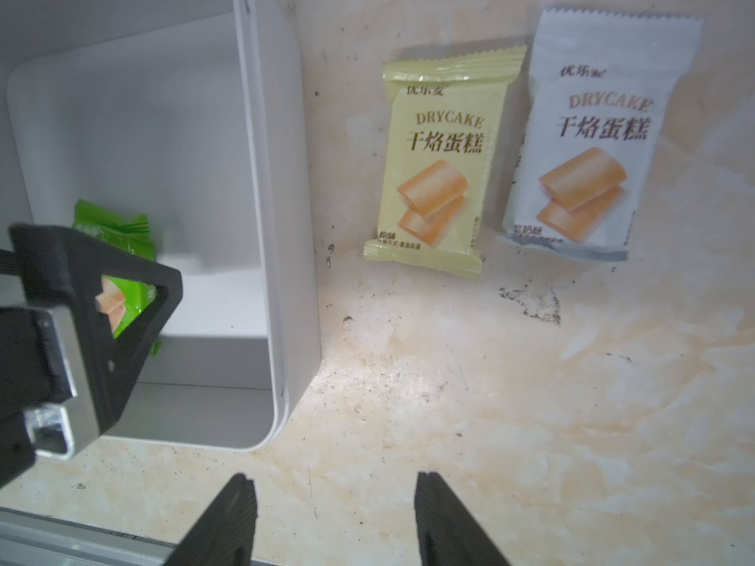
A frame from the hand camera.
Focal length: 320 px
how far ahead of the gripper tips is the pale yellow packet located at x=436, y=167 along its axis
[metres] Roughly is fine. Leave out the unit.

0.08

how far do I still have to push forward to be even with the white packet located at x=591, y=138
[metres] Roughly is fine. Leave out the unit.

0.07

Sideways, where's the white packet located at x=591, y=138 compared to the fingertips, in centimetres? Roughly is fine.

10 right

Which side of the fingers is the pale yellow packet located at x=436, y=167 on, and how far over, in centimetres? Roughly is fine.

4 right

